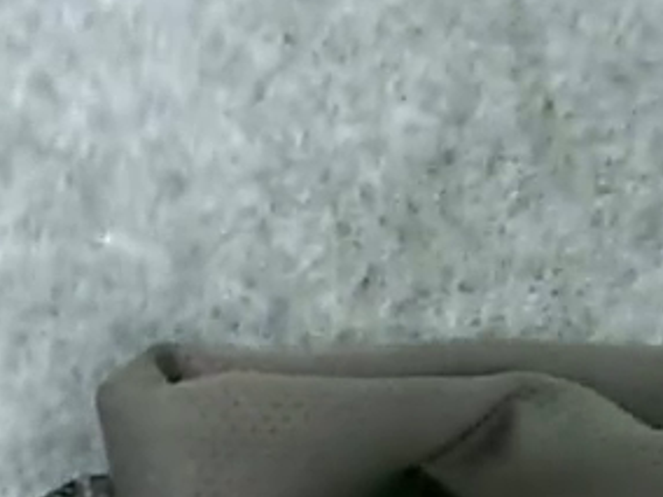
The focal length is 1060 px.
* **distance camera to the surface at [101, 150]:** 110 mm
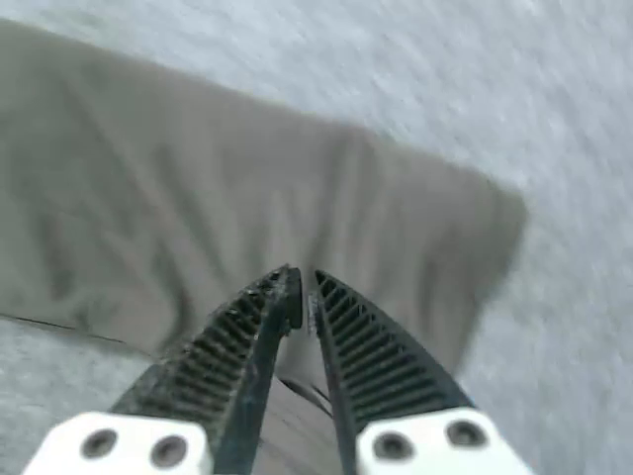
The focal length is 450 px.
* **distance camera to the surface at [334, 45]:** 256 mm
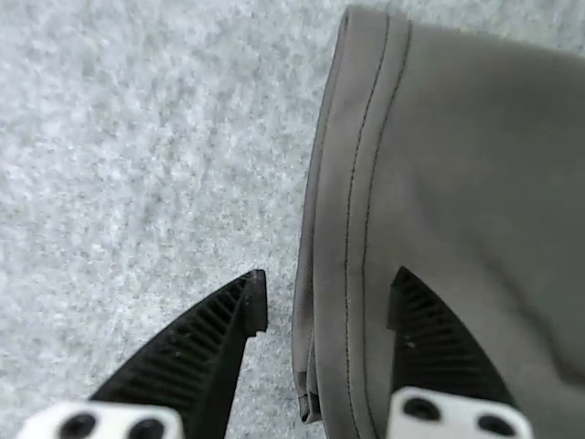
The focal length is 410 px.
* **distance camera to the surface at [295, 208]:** 144 mm
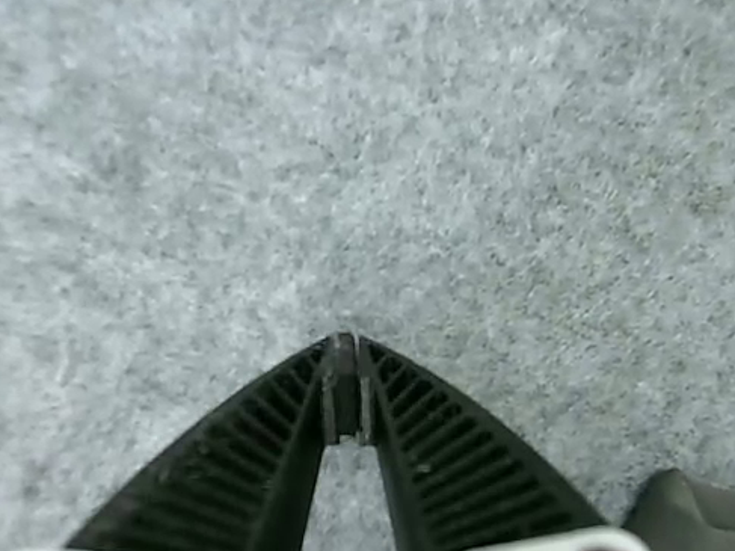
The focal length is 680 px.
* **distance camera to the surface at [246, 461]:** 95 mm
